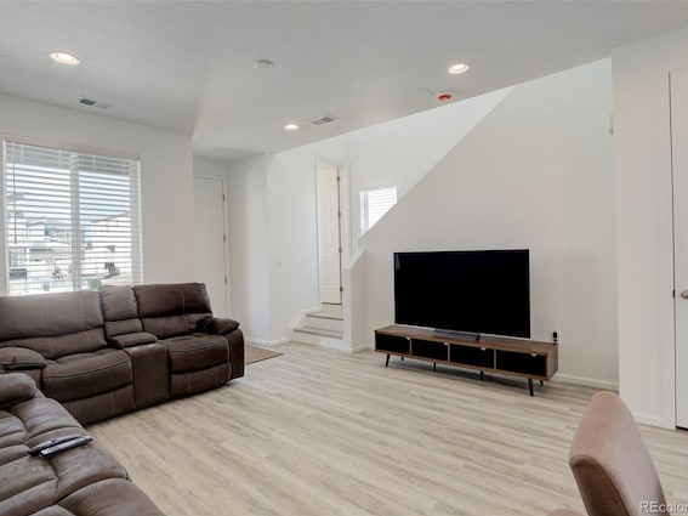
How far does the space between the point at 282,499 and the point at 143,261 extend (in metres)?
3.10

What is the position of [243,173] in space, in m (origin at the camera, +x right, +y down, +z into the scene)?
(-1.56, -1.31, 5.81)

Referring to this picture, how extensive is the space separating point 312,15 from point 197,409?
10.2 feet

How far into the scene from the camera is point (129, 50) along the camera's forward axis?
255 cm

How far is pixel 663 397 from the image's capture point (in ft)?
8.95

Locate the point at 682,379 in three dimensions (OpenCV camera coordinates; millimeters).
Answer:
(2285, 821, 2656)

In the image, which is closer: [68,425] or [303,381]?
[68,425]

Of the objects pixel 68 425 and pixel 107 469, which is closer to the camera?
pixel 107 469

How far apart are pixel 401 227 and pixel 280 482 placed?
10.8ft

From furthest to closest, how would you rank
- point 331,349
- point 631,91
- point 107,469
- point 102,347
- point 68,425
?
1. point 331,349
2. point 102,347
3. point 631,91
4. point 68,425
5. point 107,469

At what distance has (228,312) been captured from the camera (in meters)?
6.00

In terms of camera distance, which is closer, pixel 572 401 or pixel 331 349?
pixel 572 401

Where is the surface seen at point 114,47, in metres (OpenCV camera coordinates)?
(-1.56, -1.42, 2.51)

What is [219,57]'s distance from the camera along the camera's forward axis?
2704mm

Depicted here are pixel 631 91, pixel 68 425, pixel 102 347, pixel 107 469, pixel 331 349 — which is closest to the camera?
pixel 107 469

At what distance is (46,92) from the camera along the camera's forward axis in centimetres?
320

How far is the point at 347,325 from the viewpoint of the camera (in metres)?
5.02

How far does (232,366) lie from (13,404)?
1.87m

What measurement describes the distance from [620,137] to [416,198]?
6.90 ft

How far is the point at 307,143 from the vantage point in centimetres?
515

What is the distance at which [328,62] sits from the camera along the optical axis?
2.84 metres

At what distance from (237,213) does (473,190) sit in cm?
353

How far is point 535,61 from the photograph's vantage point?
2941mm
